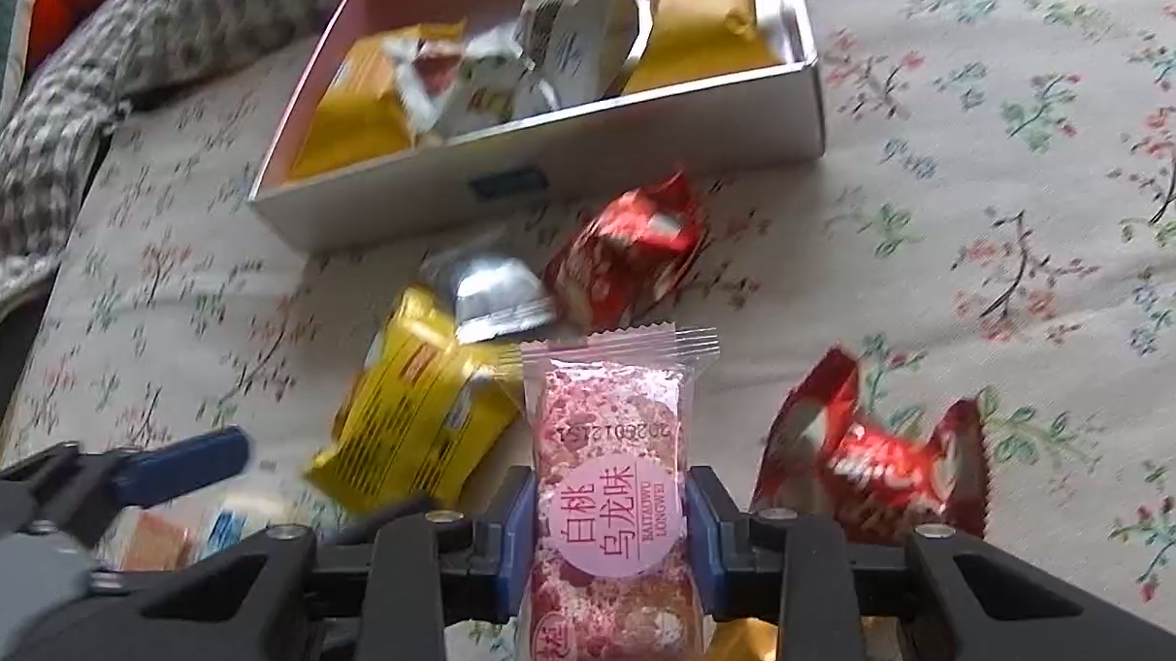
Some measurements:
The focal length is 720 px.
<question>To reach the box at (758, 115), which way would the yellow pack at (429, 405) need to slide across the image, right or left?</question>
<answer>right</answer>
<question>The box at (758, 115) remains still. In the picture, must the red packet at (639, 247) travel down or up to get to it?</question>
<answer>up</answer>
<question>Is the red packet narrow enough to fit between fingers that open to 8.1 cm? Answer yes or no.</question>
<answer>yes</answer>
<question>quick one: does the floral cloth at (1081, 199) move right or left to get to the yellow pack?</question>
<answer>left</answer>
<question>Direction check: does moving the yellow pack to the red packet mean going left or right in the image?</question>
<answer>right</answer>
